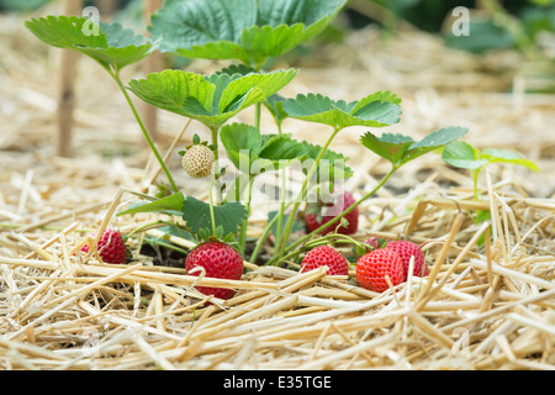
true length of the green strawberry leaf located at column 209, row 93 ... 0.087 m.
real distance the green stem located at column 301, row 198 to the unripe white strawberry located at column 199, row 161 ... 0.075 m.
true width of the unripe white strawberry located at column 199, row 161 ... 0.019 m.
